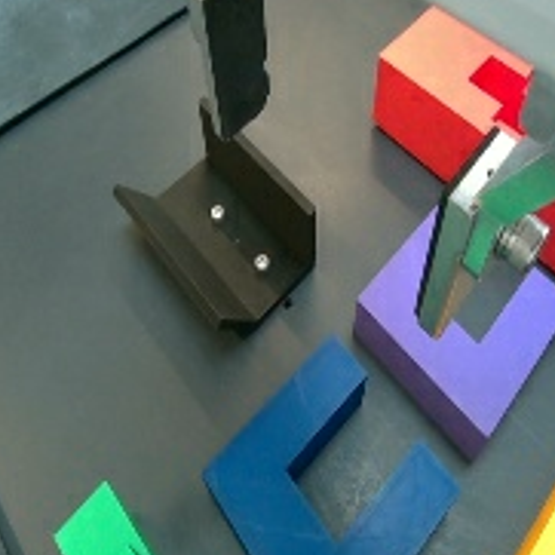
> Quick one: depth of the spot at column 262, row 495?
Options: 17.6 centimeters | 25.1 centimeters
25.1 centimeters
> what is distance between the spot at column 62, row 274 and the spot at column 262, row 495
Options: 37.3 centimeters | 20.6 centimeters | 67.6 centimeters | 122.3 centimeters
20.6 centimeters
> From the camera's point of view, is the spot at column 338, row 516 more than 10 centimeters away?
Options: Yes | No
Yes
